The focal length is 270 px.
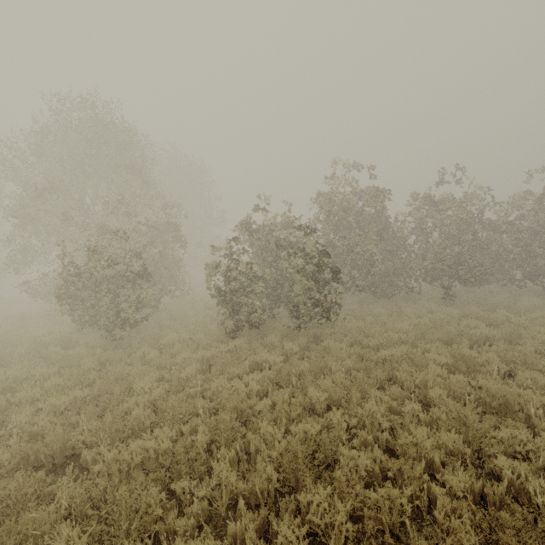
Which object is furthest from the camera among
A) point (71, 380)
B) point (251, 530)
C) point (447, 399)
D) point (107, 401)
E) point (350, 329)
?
point (350, 329)

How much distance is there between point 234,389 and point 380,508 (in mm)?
3723

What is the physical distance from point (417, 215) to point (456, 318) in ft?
18.2

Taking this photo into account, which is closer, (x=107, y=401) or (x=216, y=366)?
(x=107, y=401)

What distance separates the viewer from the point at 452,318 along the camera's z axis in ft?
37.4

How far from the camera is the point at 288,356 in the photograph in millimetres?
9117

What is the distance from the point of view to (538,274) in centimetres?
1450

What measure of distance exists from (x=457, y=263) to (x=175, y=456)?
51.4 ft

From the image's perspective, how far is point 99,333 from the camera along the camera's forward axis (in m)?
11.9

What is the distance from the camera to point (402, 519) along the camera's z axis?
358 centimetres

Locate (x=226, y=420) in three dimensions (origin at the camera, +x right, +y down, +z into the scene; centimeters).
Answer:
(-86, 278, 512)

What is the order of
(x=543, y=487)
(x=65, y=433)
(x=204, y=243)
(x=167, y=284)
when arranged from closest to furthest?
(x=543, y=487)
(x=65, y=433)
(x=167, y=284)
(x=204, y=243)

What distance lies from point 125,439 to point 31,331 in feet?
37.1

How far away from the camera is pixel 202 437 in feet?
17.5

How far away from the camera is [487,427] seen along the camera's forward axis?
16.4 feet

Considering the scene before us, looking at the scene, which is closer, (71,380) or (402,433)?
(402,433)

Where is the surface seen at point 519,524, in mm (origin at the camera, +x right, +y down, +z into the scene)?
(2974, 3035, 3287)

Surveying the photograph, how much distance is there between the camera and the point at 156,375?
7.29m

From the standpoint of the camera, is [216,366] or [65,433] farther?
[216,366]

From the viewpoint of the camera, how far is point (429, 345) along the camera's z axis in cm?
870

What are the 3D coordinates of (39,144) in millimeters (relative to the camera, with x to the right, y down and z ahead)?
(-12239, -6735, 14320)

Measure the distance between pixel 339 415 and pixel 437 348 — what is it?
18.5 feet

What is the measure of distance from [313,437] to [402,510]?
5.50 ft
